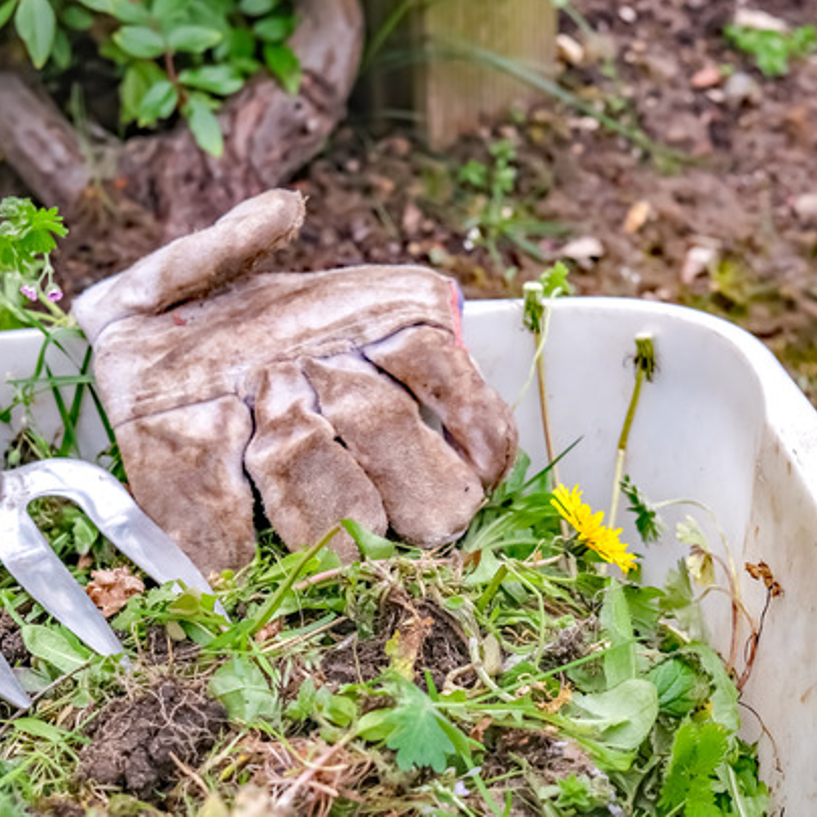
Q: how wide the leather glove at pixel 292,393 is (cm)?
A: 15.4
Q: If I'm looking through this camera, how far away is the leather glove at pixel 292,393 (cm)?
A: 68.9
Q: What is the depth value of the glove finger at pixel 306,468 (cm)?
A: 68.1
